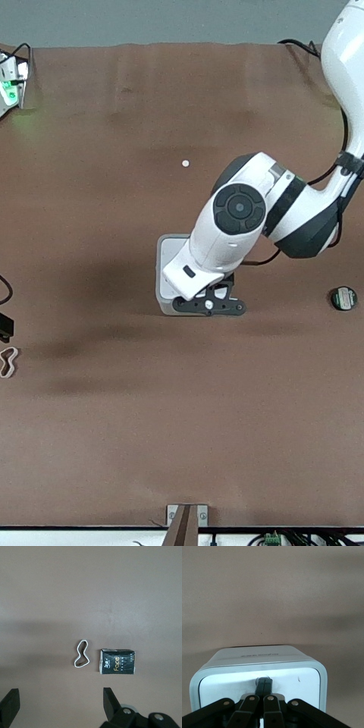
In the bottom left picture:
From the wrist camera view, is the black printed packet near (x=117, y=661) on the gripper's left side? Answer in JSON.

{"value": false}

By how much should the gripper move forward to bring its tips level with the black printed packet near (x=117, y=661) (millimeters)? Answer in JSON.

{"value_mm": 150}

